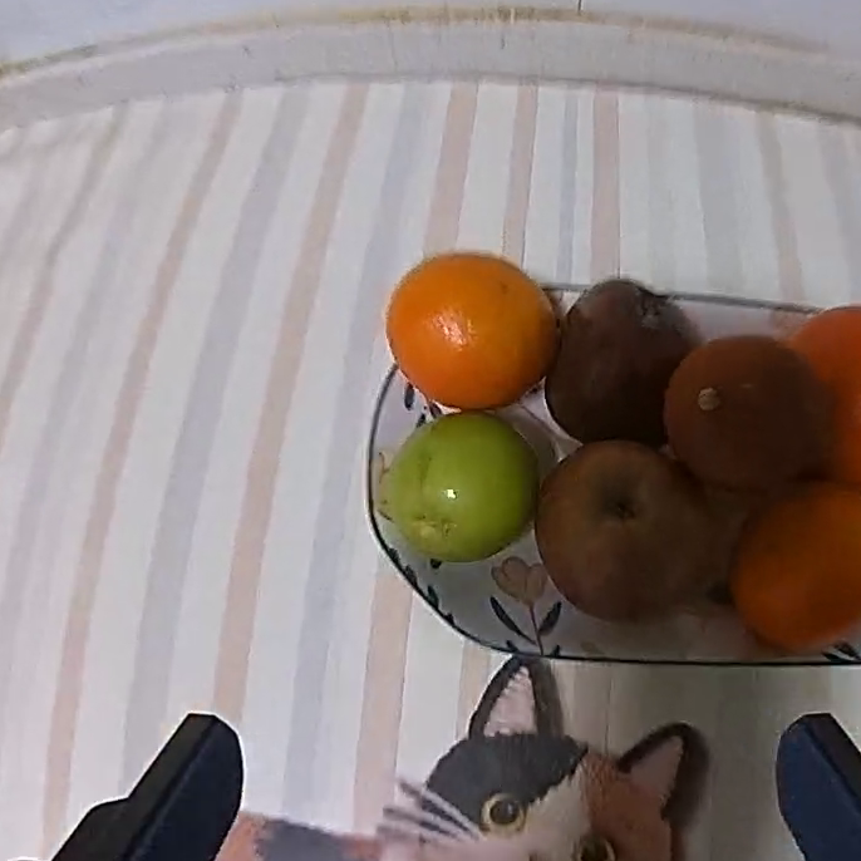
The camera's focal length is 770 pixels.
The green apple at x=461, y=480 width? Measure in centimetres. Roughly is fine.
Answer:
5 cm
The tangerine at x=468, y=321 width? Measure in centimetres. Roughly is fine.
Answer:
6 cm
How much distance separates the camera from the plate at x=502, y=599? Measure in centimetres. Roughly is fine.
Answer:
30 cm
